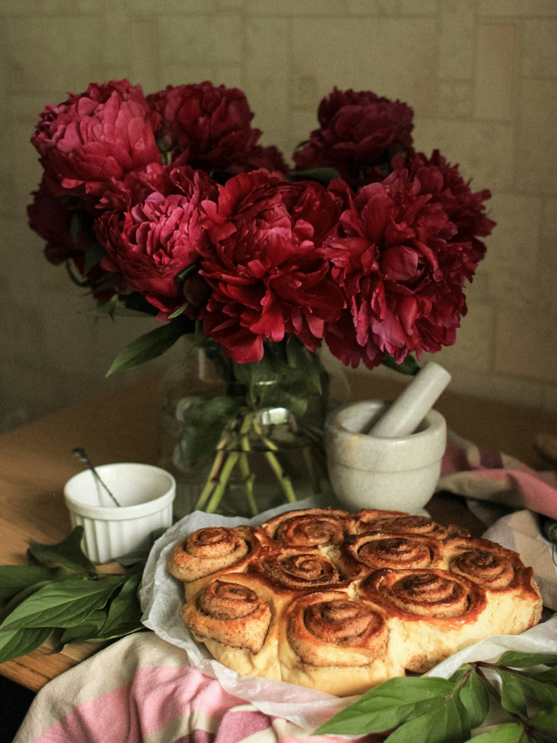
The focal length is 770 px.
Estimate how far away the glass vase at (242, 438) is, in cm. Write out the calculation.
Edges: (160, 397), (349, 397)
Actual size parallel to the image plane ≈ 18.2 cm
Apparent size = 349 - 160 = 189 px
Depth = focal length × actual size / apparent size = 770 × 18.2 / 189 = 74.1 cm
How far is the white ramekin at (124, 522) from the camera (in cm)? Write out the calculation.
Edges: (64, 494), (175, 494)
Actual size parallel to the image plane ≈ 9.7 cm
Apparent size = 175 - 64 = 111 px
Depth = focal length × actual size / apparent size = 770 × 9.7 / 111 = 67.3 cm
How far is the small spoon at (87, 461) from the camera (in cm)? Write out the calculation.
Edges: (72, 448), (120, 505)
Actual size parallel to the image plane ≈ 7.0 cm
Apparent size = √((120 - 72)² + (505 - 448)²) = 75 px
Depth = focal length × actual size / apparent size = 770 × 7.0 / 75 = 71.9 cm
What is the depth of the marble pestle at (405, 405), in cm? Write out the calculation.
Edges: (440, 365), (381, 436)
Actual size parallel to the image plane ≈ 8.4 cm
Apparent size = √((440 - 381)² + (436 - 365)²) = 92 px
Depth = focal length × actual size / apparent size = 770 × 8.4 / 92 = 70.3 cm
